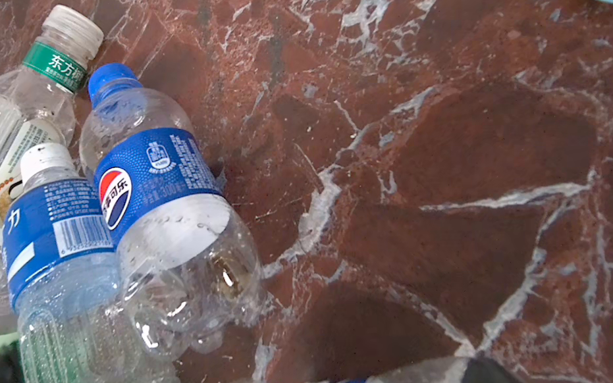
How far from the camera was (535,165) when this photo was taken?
0.190 metres

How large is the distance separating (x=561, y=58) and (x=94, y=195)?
0.226 meters

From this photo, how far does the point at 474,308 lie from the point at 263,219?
0.098m

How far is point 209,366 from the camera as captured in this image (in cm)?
22.7

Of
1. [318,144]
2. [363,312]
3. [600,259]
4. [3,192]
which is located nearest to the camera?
[600,259]

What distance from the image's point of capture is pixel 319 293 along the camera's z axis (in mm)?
213

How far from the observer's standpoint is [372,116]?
8.59 inches

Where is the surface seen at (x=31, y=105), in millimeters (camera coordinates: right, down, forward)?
(-180, -51, 261)

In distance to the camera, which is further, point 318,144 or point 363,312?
point 318,144

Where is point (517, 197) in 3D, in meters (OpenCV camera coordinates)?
(0.079, 0.000, 0.191)

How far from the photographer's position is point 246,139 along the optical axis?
0.797 ft

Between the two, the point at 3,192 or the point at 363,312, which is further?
the point at 3,192

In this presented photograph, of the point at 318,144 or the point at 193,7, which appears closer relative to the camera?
the point at 318,144

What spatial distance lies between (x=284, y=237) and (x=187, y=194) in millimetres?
55

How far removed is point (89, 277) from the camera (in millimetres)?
204

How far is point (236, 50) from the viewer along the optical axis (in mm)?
256

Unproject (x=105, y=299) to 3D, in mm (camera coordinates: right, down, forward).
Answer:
(-94, 47, 202)

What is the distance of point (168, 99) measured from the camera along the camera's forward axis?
0.230 metres

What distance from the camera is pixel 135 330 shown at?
0.186 meters

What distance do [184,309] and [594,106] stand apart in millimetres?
172

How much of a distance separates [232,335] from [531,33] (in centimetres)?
18.5

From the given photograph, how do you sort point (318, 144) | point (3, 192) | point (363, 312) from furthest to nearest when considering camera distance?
1. point (3, 192)
2. point (318, 144)
3. point (363, 312)

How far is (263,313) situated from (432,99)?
122 millimetres
